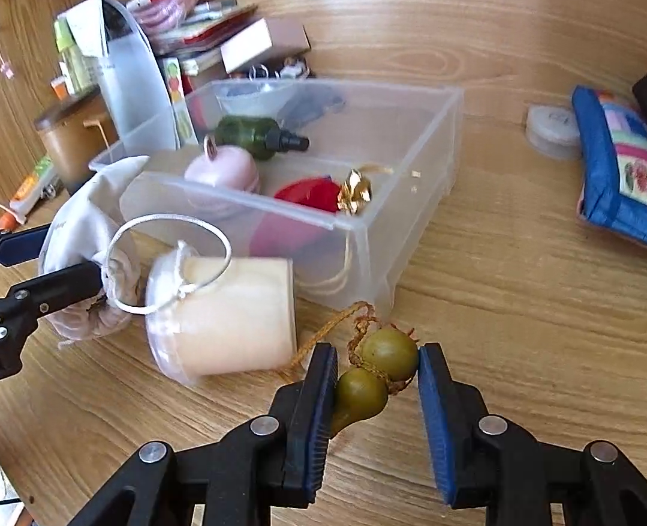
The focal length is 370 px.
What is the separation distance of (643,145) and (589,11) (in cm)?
15.9

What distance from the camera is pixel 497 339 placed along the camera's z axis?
0.591 feet

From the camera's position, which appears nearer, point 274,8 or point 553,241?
point 553,241

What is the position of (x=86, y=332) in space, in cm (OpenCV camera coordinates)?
(-13.3, 3.7, 17.2)

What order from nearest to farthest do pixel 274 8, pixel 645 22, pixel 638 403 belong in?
pixel 638 403 → pixel 645 22 → pixel 274 8

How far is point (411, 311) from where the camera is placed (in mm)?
203

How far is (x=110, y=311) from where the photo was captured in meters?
0.177

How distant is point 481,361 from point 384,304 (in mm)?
60

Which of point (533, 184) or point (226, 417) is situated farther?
point (533, 184)

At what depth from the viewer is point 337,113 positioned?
0.958 feet

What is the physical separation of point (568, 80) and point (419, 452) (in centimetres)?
35.9

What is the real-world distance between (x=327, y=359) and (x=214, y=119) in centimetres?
33.5

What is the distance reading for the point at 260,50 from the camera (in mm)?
337

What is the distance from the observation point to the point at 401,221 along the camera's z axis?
0.186m

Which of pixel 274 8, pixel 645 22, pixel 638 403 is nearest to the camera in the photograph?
pixel 638 403

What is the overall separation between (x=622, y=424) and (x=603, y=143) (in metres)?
0.188

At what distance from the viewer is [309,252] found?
0.177m

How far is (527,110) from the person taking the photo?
0.323 meters

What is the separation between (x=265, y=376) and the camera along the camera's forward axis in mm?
189

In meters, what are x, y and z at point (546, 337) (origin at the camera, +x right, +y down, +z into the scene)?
(0.121, 0.042, 0.173)

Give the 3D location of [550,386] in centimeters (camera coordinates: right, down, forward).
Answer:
(11.3, 6.3, 15.4)

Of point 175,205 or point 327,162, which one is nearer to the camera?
point 175,205

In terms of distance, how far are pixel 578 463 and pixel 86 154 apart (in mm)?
446
